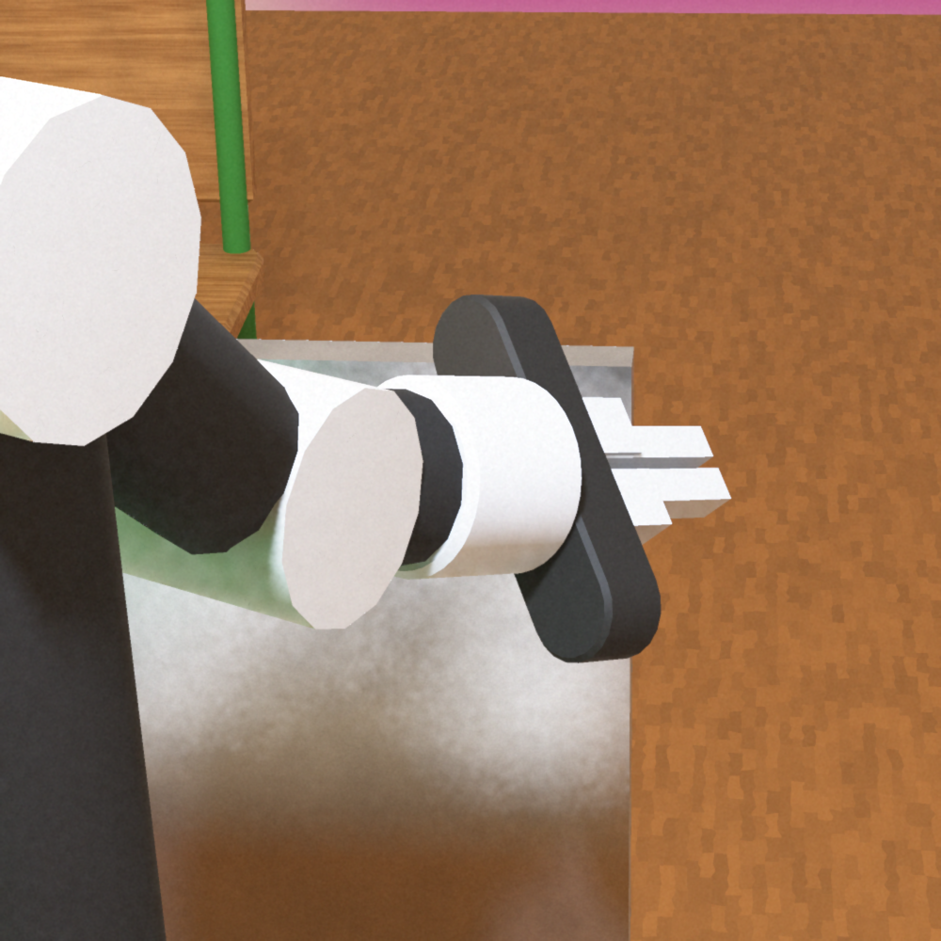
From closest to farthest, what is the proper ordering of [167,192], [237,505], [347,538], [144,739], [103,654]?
1. [167,192]
2. [103,654]
3. [237,505]
4. [347,538]
5. [144,739]

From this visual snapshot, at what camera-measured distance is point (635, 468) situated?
0.97 meters

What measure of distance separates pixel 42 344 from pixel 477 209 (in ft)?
11.34

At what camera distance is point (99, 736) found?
63.4 centimetres

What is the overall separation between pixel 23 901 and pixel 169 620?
424 mm

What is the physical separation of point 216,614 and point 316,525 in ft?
0.91

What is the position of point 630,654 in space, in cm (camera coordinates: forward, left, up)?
(91.3, -5.8, -6.6)

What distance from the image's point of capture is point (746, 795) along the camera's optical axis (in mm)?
2468

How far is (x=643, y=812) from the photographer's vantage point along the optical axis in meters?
2.44

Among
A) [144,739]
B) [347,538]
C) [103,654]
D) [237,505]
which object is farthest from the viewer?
[144,739]

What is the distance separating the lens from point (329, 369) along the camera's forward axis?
100.6cm

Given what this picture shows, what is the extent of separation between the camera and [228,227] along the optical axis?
2.53 metres

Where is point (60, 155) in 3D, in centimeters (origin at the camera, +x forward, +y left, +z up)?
(55.4, 9.0, 6.9)

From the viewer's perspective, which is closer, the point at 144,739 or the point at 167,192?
the point at 167,192

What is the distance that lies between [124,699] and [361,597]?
19.4 cm

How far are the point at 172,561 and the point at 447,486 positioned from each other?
0.10 metres

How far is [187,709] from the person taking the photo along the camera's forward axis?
108.2cm

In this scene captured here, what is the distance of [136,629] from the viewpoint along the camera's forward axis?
106.8 cm

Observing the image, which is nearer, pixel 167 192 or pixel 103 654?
pixel 167 192

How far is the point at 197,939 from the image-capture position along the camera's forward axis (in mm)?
1135

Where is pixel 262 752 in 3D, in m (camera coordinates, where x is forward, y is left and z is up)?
(1.088, 0.090, -0.121)

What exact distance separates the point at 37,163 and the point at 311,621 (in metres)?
0.28
